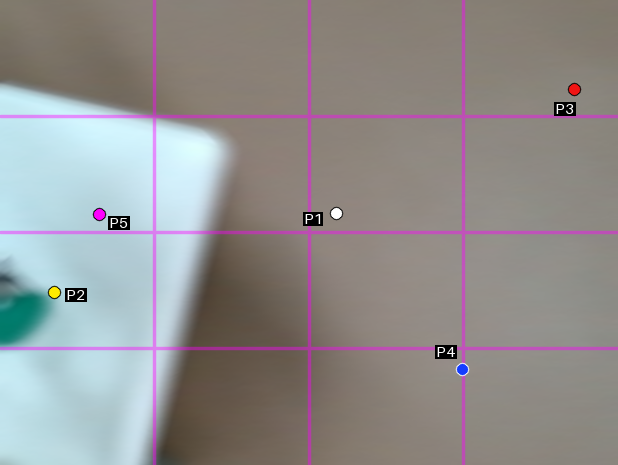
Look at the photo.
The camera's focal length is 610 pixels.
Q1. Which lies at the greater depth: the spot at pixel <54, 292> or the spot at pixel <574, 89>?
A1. the spot at pixel <574, 89>

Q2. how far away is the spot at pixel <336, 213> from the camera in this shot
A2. 40.1 centimeters

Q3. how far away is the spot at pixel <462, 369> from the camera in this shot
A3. 39.4 centimeters

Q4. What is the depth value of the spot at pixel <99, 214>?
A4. 33.6 centimeters

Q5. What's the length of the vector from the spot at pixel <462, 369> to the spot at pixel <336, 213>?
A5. 12.8 centimeters

